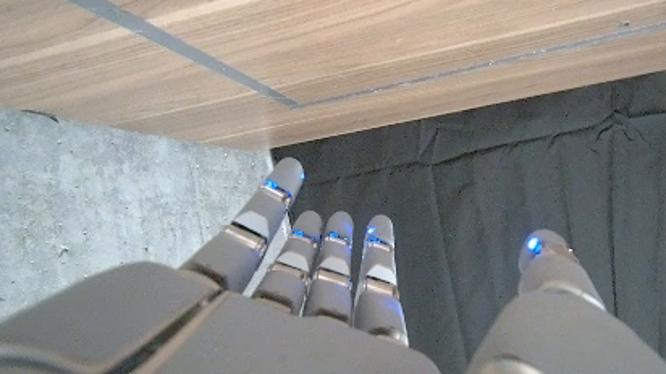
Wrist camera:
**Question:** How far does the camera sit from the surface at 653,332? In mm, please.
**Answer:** 693 mm, roughly.

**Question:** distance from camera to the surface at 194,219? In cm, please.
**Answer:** Roughly 66.6 cm from the viewpoint.

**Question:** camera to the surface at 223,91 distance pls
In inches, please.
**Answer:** I'd say 17.6 in.

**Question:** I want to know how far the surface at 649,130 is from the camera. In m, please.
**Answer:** 0.665 m.

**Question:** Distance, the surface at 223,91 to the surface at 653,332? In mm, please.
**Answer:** It comes to 991 mm.

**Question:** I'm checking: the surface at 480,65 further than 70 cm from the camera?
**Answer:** no

